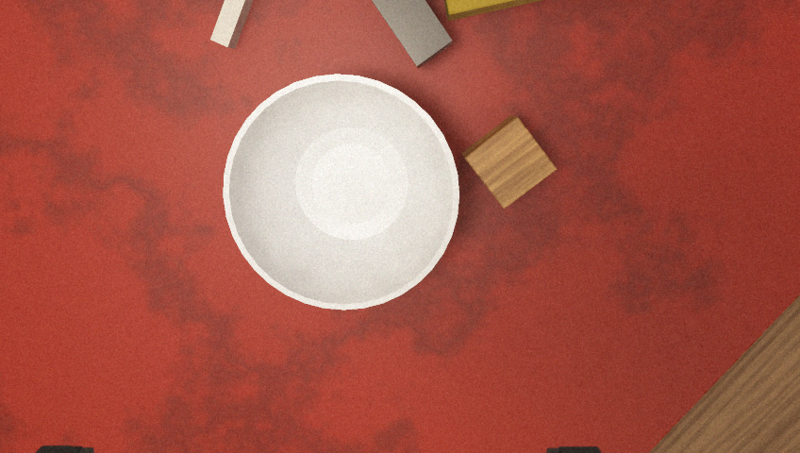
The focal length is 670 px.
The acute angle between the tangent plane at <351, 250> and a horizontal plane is 41°.
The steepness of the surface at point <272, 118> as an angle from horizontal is 72°.
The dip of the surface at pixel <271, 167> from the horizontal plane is 52°.
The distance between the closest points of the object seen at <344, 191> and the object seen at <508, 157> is 8 mm.
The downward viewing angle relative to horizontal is 79°.
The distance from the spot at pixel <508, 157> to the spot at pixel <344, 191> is 94 mm.
